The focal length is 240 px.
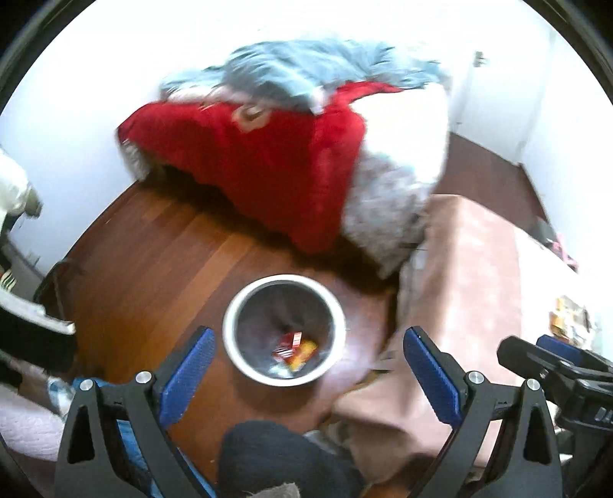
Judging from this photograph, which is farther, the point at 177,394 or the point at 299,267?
the point at 299,267

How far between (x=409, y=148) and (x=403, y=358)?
492mm

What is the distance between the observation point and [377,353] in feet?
2.291

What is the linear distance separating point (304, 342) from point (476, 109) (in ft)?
8.377

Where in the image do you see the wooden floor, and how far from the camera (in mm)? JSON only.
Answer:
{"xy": [153, 268], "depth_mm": 861}

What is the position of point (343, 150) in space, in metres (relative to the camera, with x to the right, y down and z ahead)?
(0.089, -0.275, 0.547)

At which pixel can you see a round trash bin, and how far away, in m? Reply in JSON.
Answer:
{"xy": [284, 330], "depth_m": 0.690}

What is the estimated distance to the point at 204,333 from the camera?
0.322 feet

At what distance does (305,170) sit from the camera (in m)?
0.615

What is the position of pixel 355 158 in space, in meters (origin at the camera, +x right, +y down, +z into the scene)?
(0.119, -0.255, 0.551)

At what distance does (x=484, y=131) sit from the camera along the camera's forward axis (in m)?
1.645

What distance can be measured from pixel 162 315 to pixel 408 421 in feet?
2.790

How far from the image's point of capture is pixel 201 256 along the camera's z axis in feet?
2.972

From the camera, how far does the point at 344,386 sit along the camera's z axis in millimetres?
638

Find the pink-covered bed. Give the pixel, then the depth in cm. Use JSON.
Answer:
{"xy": [471, 276], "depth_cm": 35.8}

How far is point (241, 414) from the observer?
57.3 centimetres

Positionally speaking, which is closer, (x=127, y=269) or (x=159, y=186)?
(x=127, y=269)

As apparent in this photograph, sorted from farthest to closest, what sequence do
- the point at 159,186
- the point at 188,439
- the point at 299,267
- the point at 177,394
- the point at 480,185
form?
the point at 480,185 → the point at 159,186 → the point at 299,267 → the point at 188,439 → the point at 177,394

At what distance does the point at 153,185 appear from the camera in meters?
1.208

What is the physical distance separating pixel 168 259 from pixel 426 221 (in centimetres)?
98.3
